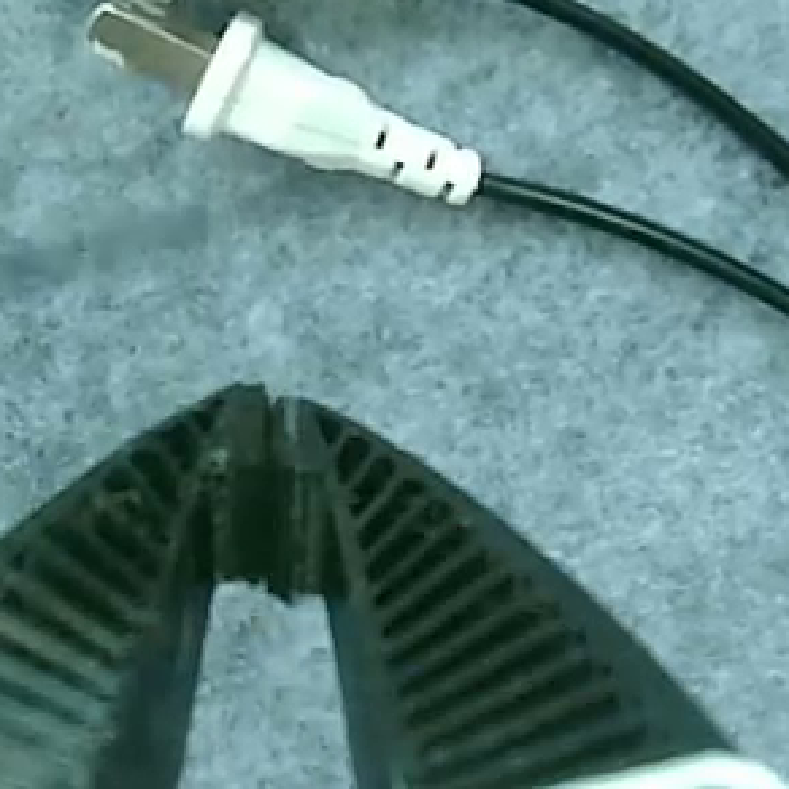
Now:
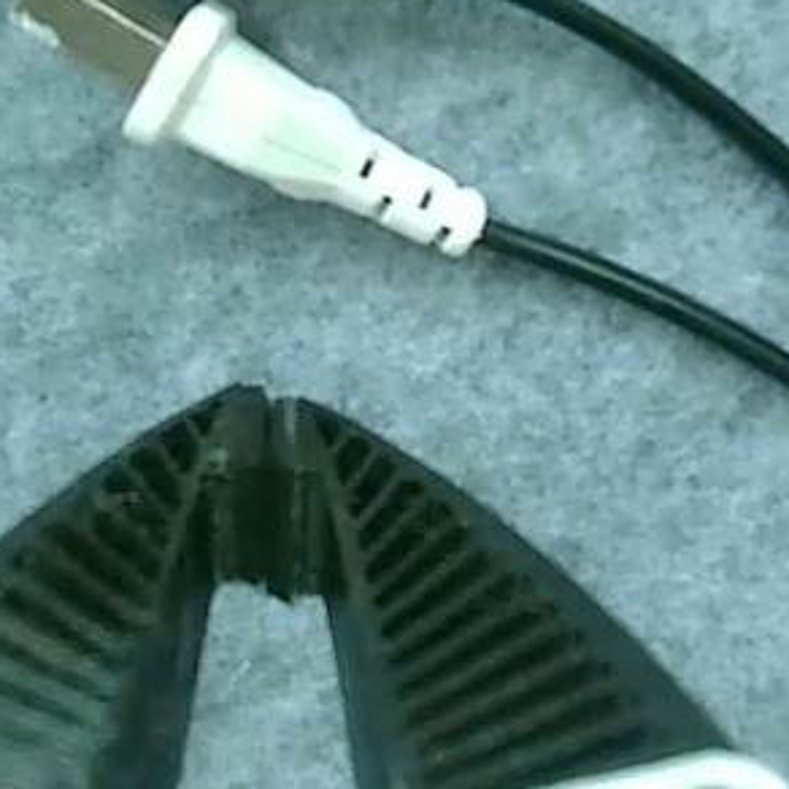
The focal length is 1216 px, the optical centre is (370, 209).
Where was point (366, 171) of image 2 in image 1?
[380, 142]
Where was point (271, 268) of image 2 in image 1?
[309, 228]
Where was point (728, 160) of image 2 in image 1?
[678, 108]
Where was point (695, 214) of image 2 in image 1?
[655, 154]
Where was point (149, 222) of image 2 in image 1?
[206, 199]
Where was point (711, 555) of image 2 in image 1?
[691, 432]
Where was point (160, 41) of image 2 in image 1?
[207, 54]
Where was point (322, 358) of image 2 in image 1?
[358, 296]
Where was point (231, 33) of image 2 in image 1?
[260, 38]
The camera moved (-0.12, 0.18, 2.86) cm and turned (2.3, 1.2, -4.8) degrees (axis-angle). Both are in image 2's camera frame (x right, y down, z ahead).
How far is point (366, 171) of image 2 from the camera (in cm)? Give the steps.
Match in image 1: (380, 142)
Lens distortion: small
Without the rotation = (380, 142) rotated by (-2.3, -1.2, 4.8) degrees = (358, 191)
Disparity in y = 191 - 171 = 20 px
Pixels from centre = 191 - 209 = -18 px
Depth = (focal length * move down - pixels from centre * move ahead) / disparity = (1216 * 0.18 - (-18) * 2.86) / 20 = (218.88 - (-51.48)) / 20 = 270.36 / 20 = 13.5 cm
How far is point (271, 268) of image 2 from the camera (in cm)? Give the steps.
Match in image 1: (309, 228)
Lens distortion: small
Without the rotation = (309, 228) rotated by (-2.3, -1.2, 4.8) degrees = (280, 271)
Disparity in x = 280 - 271 = 9 px, too small to triangulate
Depth ≈ 13.7 cm
